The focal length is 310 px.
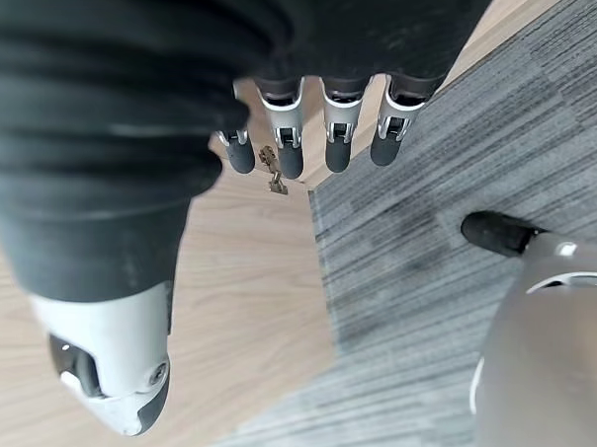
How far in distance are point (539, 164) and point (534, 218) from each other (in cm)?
9.0

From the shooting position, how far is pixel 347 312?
71.1cm

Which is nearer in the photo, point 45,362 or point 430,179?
point 45,362

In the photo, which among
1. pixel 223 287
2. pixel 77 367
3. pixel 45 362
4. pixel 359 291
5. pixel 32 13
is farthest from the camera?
pixel 359 291

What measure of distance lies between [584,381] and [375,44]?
208mm

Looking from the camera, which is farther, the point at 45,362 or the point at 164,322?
the point at 45,362

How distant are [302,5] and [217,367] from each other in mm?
447

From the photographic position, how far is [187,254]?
1.376 ft

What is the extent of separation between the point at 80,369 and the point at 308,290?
61.0 centimetres

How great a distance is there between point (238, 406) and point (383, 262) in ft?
1.32

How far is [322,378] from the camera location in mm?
739

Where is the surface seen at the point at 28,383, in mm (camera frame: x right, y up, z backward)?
(-235, -139, -248)

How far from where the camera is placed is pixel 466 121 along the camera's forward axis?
0.60 m

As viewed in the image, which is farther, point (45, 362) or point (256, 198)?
point (256, 198)

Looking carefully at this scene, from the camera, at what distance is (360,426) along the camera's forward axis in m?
0.69

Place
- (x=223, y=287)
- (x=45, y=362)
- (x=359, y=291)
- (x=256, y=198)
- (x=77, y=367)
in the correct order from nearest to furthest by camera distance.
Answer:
(x=77, y=367) < (x=45, y=362) < (x=223, y=287) < (x=256, y=198) < (x=359, y=291)

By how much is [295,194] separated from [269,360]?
0.35 metres

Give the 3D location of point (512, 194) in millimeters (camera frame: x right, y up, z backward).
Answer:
(365, 48, -561)

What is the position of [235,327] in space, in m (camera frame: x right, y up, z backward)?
(-0.096, -0.158, -0.460)

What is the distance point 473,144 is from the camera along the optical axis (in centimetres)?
59.6

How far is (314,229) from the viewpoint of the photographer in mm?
763

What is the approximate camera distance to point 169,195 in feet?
0.17

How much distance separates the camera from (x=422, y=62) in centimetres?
7.9
